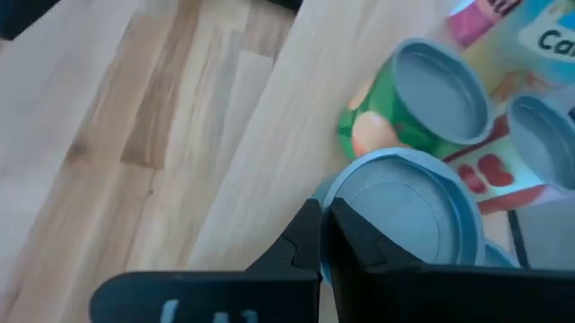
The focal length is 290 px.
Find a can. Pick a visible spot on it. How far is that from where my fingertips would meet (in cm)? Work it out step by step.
Where the fingertips would meet: at (320, 213), depth ≈ 10.9 cm
Can: at (534, 135), depth ≈ 15.4 cm
Forward = object depth − fingertip depth = 15.4 − 10.9 = 4.5 cm
Right of the fingertips ≈ 11.7 cm
Down from the fingertips ≈ -3.3 cm
Distance = √(forward² + right² + down²) = √(4.5² + 11.7² + (-3.3)²) = 13.0 cm
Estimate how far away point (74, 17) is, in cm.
30.4
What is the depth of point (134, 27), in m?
0.323
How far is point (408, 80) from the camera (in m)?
0.142
